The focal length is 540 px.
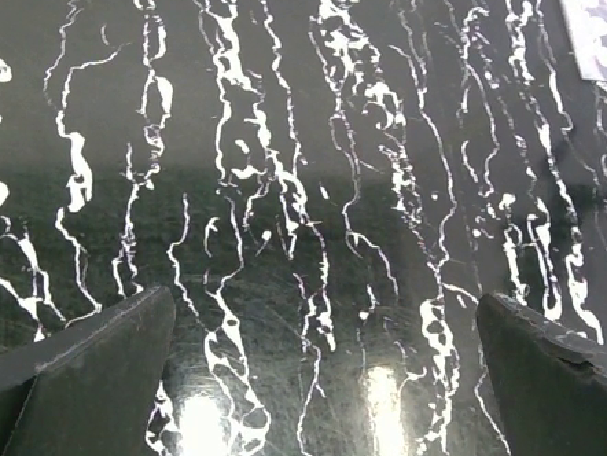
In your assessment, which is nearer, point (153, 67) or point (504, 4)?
point (153, 67)

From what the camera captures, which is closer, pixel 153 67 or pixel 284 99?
pixel 153 67

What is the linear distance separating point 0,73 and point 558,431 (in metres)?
0.364

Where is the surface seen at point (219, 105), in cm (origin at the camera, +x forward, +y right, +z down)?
(39.3, -6.1, -8.9)

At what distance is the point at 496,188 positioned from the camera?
0.476m

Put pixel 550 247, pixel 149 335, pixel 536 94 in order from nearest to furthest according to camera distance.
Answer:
1. pixel 149 335
2. pixel 550 247
3. pixel 536 94

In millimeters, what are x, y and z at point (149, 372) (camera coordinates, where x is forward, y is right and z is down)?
(132, -38, 35)

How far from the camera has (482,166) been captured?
0.477 metres

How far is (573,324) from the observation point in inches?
18.16

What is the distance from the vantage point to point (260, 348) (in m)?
0.348

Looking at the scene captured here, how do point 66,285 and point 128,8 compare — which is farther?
point 128,8

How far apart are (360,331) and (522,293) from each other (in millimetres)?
164

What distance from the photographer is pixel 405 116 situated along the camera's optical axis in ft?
1.510

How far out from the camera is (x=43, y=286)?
1.022 feet

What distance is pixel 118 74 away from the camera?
14.56 inches

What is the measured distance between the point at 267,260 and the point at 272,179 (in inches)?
2.42

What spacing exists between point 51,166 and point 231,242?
0.391 feet

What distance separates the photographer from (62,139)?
1.121ft

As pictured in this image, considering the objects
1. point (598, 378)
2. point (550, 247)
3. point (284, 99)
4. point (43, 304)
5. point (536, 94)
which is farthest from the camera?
point (536, 94)

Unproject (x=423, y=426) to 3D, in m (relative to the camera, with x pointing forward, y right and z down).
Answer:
(0.375, 0.086, 0.142)

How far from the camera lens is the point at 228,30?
417 mm

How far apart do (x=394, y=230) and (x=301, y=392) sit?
146 mm

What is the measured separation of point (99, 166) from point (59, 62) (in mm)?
76
